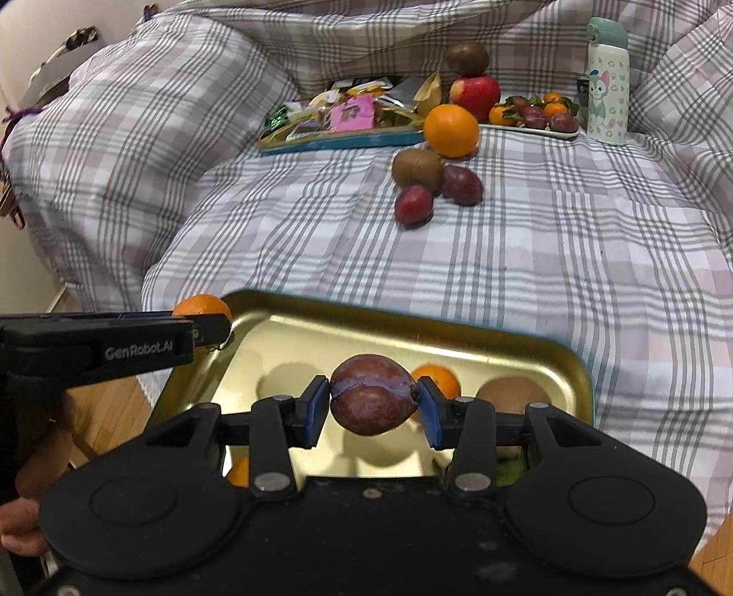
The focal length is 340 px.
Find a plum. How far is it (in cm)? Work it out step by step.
Position in the image: (375, 394)
Endpoints: (372, 435), (374, 354)
Span in pixels = sqrt((374 - 372)^2 + (435 - 354)^2) = 81 px
True span: about 3.3 cm
Distance from the camera = focal length * true span / span in pixels = 340 * 3.3 / 81 = 13.9 cm
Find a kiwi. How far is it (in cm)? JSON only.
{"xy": [413, 166], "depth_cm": 33.0}
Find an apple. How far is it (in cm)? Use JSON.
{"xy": [477, 94], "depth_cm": 40.5}
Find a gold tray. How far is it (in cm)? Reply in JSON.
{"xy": [286, 340], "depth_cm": 28.5}
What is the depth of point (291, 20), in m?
0.426
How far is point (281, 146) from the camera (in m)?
0.482
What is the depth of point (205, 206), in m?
0.452
